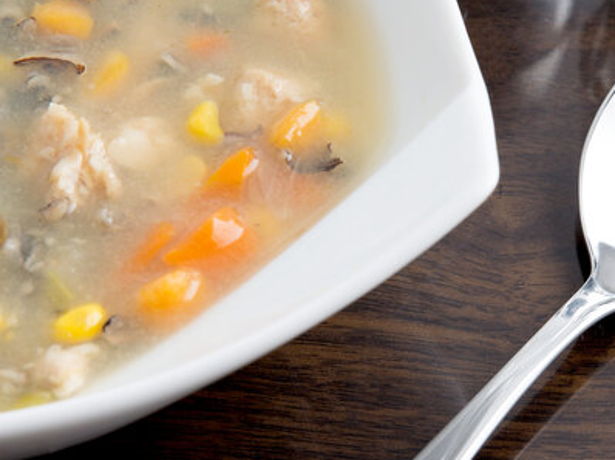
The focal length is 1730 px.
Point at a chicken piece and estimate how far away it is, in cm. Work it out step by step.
Pixel: (71, 162)
Endpoints: (54, 102), (84, 201)
Span in pixels = √((84 - 54)² + (201 - 102)²) = 103 px
Real span ≈ 1.7 cm
Depth = focal length × real span / span in pixels = 1730 × 1.7 / 103 = 28.6 cm
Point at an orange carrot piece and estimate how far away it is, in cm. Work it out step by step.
Pixel: (215, 241)
Endpoints: (164, 260), (249, 229)
Span in pixels = √((249 - 164)² + (260 - 229)²) = 90 px
Real span ≈ 1.5 cm
Depth = focal length × real span / span in pixels = 1730 × 1.5 / 90 = 28.8 cm
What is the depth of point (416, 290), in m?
0.293
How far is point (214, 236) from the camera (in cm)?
28.0
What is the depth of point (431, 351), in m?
0.286
